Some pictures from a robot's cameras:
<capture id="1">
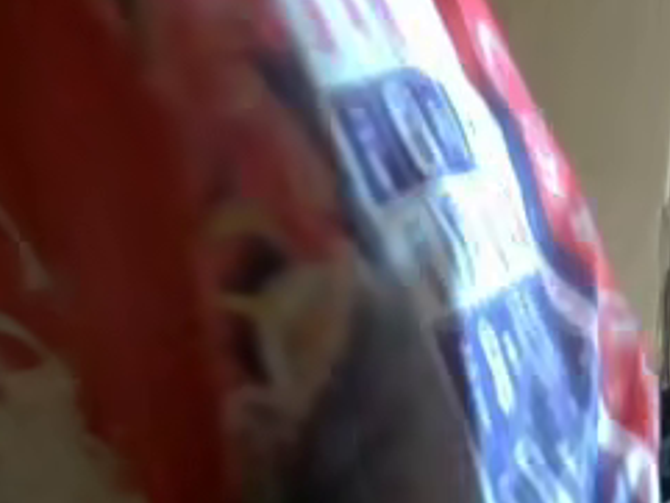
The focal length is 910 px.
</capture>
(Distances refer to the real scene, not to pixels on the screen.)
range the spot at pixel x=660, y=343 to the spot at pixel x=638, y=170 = 20.4 cm
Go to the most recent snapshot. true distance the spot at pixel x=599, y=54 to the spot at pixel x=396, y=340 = 96.4 cm
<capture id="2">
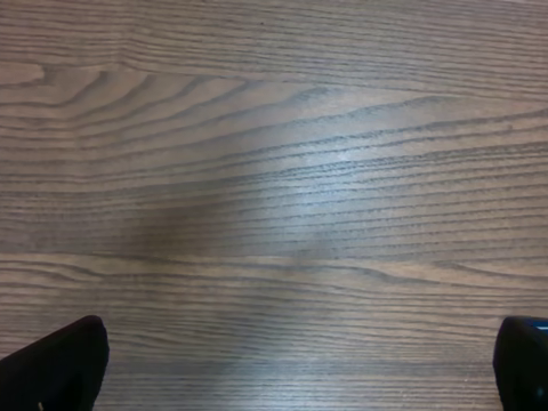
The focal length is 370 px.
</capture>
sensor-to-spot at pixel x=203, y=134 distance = 25.4 cm
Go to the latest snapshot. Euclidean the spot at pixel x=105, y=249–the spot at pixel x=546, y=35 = 35.1 cm
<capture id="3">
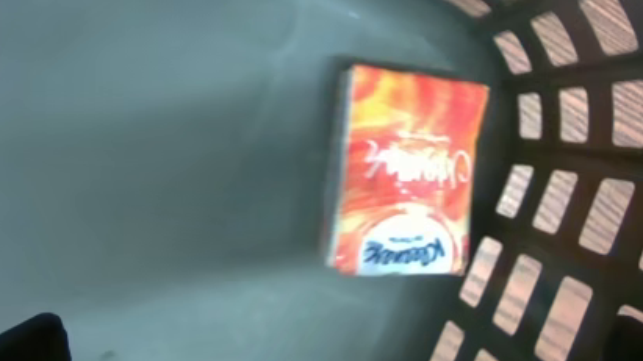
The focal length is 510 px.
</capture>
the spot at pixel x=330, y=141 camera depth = 20.6 cm
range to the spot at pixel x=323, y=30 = 20.0 cm
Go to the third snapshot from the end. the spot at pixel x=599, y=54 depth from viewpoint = 96.8 cm
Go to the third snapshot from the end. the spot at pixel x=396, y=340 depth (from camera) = 6.7 cm
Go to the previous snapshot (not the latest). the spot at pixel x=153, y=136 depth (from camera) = 25.3 cm
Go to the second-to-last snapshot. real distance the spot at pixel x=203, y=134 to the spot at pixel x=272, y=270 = 10.4 cm
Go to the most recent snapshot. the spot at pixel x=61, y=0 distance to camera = 18.4 cm
